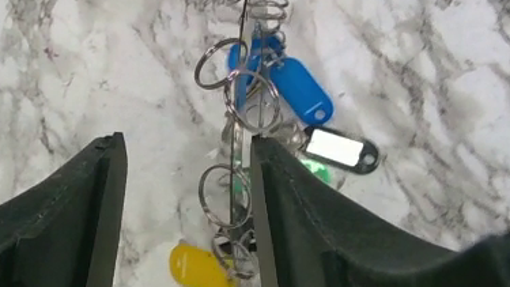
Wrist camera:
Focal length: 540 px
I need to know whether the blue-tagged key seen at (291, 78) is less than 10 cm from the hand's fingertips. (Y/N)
N.
